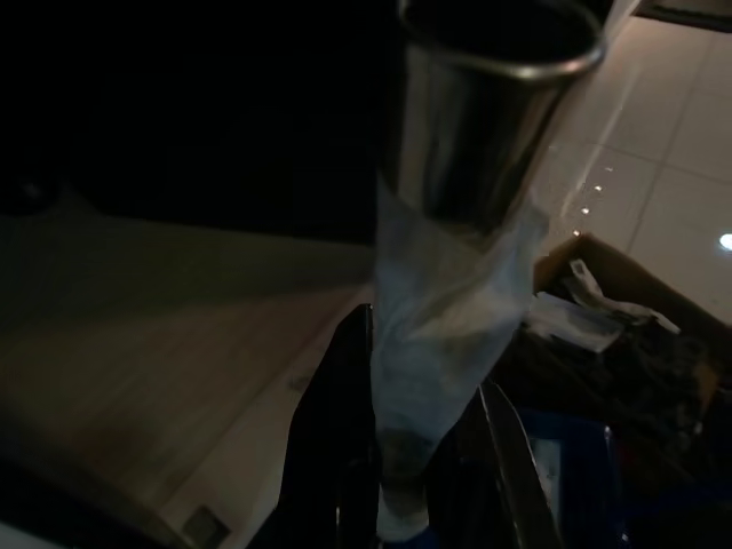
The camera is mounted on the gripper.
Range to the spot at pixel <295, 288> (centimetres)? Number only.
=> 87.2
Pick the nearer of the spot at pixel <93, 217> and the spot at pixel <161, 406>.
=> spot at pixel <161, 406>
Give the depth of the spot at pixel <220, 289> relative to the camera. Report lengths in centimetres. Number only.
=> 87.0
What is the distance between the camera and the spot at pixel <29, 381> (centimetres)? Number only.
=> 80.8
Is the spot at pixel <117, 249> in front of the spot at pixel <424, 467>, as seen from the camera?
=> nope
how far away is the spot at pixel <117, 249> from the spot at pixel <29, 381>
Report lengths in centimetres. Number only.
=> 27.2
Please estimate how far the spot at pixel <161, 406> lies from the spot at pixel <93, 217>. Report lengths in centimetres. Number only.
=> 41.9
